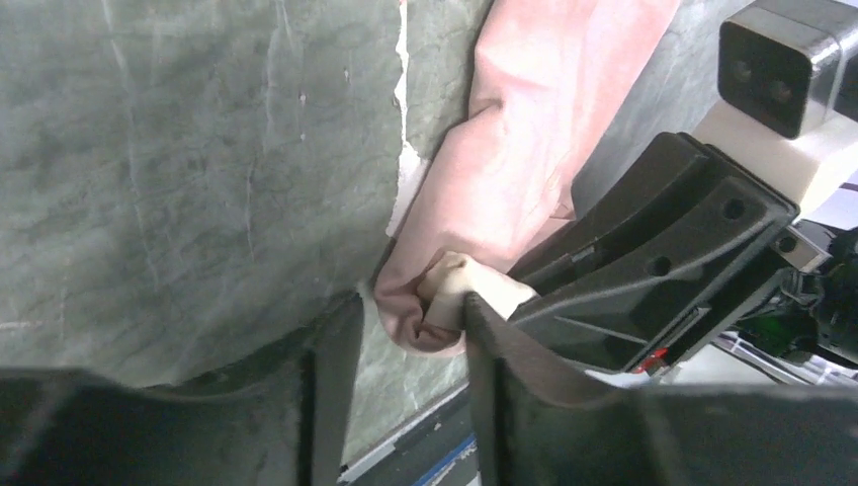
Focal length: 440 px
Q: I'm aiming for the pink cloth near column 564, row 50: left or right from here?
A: right
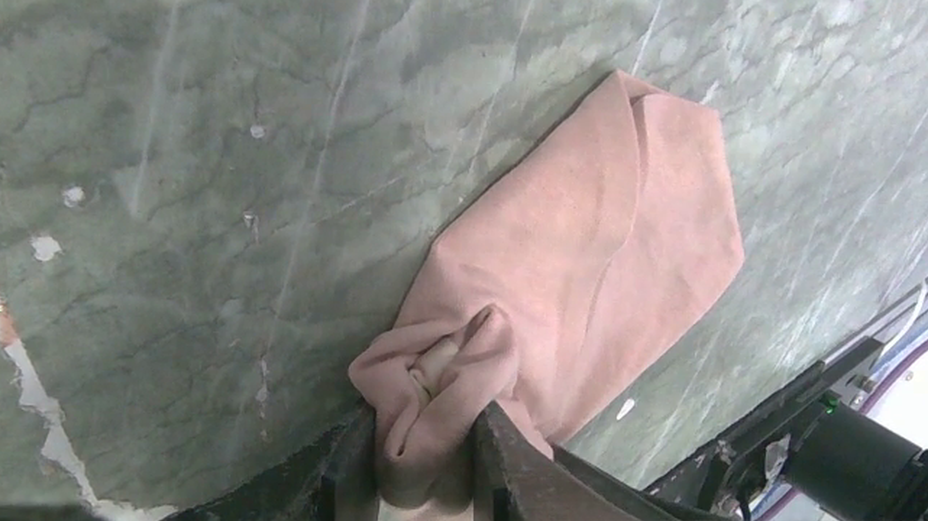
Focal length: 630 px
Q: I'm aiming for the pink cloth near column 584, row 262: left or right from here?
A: right
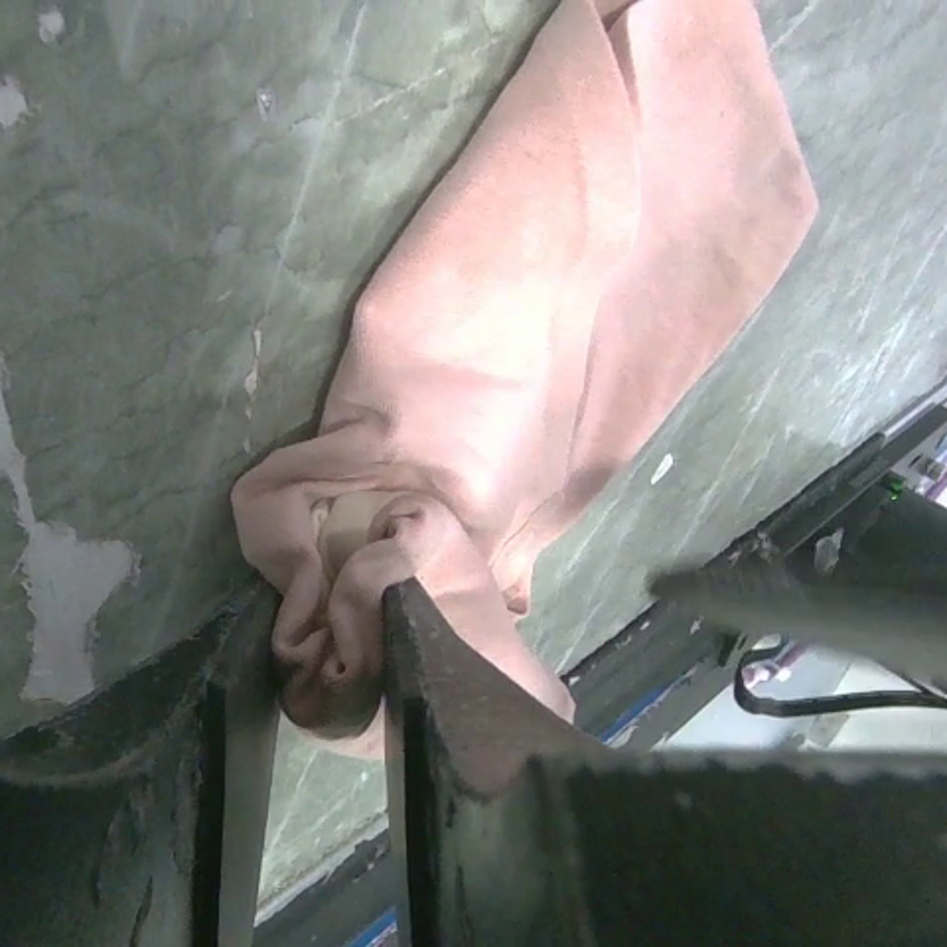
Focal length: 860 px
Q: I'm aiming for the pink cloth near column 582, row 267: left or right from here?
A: right
